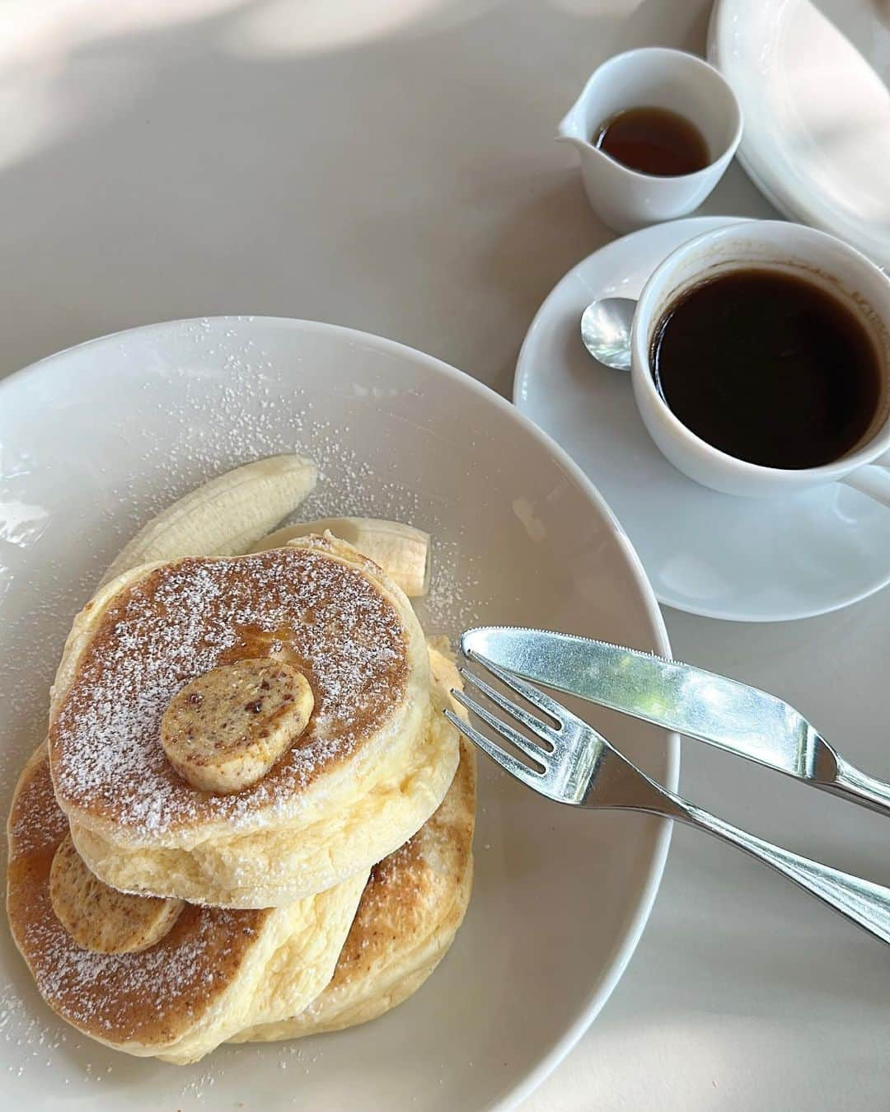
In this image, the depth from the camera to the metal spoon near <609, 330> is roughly 50.2 cm.
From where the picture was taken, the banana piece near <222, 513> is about 45.4 cm away.
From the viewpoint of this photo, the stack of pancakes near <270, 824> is 36.7 cm away.
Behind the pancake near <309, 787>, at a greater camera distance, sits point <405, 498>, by 10.2 cm.
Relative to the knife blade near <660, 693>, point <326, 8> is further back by 18.0 cm.
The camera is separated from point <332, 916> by 38.5 cm.
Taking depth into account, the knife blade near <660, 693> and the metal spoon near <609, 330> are 16.0 cm apart.
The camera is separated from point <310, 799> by 36.9 cm.
